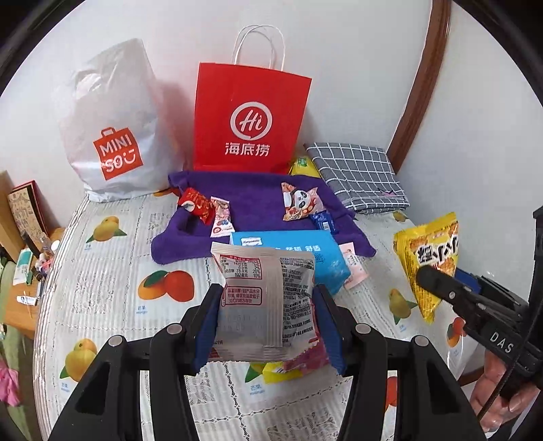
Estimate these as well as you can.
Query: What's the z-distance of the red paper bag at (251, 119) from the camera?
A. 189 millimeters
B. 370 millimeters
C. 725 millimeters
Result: B.
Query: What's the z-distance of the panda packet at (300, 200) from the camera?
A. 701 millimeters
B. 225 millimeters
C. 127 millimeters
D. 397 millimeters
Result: D.
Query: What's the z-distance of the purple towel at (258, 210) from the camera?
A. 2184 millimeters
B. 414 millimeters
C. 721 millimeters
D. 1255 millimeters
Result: B.
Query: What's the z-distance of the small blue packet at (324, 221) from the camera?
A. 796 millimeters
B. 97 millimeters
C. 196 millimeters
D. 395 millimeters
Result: D.
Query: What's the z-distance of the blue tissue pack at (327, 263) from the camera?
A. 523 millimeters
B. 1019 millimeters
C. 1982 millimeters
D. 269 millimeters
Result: D.
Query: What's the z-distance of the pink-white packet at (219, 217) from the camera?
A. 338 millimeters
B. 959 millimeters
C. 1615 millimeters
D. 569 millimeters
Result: A.
